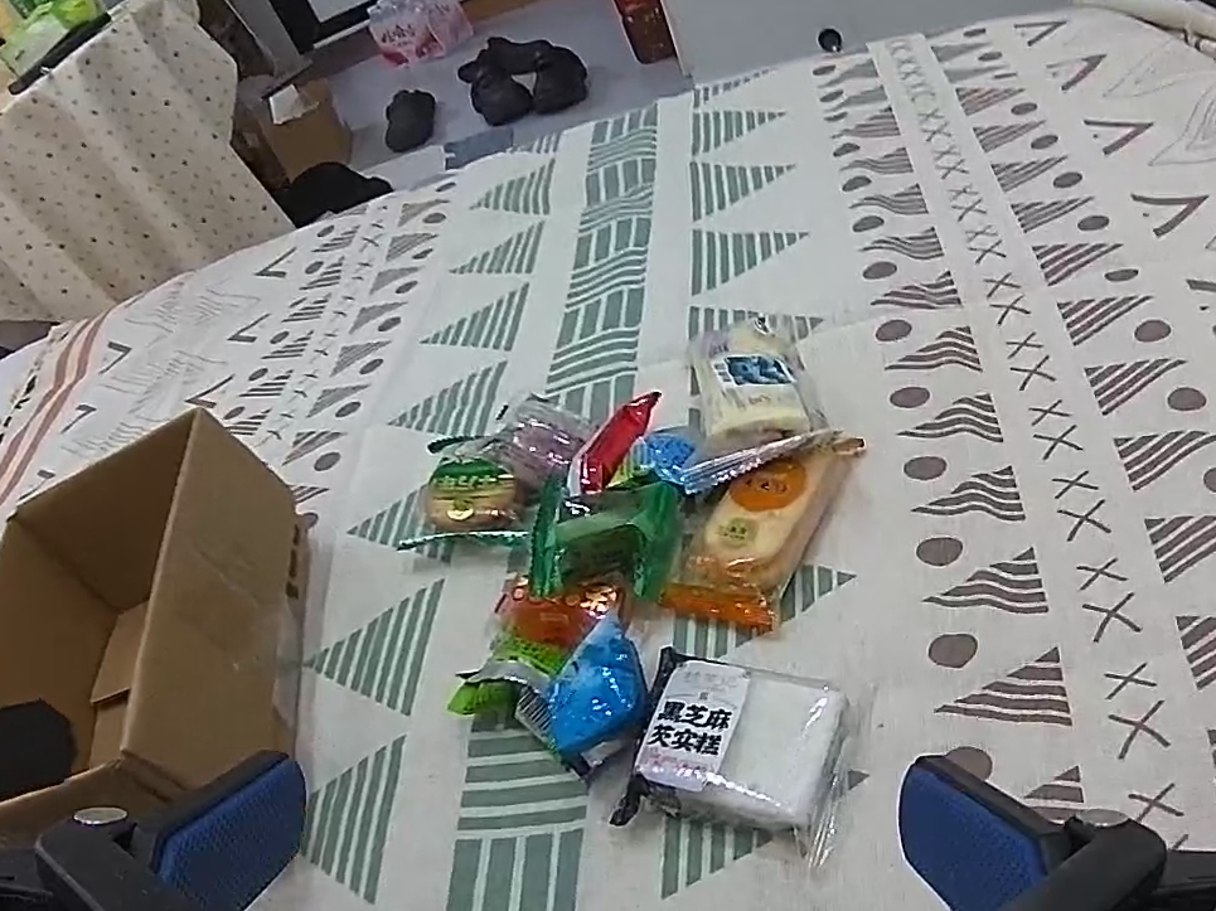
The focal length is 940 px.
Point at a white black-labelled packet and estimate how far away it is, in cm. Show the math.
Position in the image: (739, 744)
Edges: (641, 736), (847, 780)
Span in pixels = sqrt((847 - 641)^2 + (780 - 736)^2) = 211 px
True span ≈ 6.9 cm
Depth = focal length * true span / span in pixels = 940 * 6.9 / 211 = 30.7 cm
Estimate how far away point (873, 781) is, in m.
0.28
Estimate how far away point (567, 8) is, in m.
2.27
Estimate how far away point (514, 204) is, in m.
0.65
